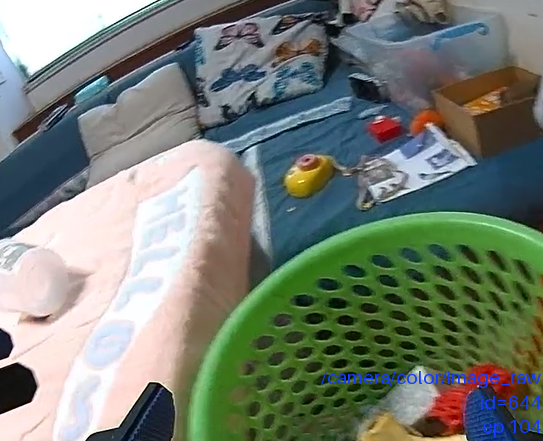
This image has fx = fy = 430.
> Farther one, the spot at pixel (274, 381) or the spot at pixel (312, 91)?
spot at pixel (312, 91)
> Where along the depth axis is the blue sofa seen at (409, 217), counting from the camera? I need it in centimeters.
31.9
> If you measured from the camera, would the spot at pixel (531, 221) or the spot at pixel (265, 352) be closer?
spot at pixel (265, 352)
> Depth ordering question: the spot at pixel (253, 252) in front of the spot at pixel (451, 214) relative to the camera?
no
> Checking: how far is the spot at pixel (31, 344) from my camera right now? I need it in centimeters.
40.0
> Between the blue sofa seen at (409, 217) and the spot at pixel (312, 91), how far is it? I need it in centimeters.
146.8
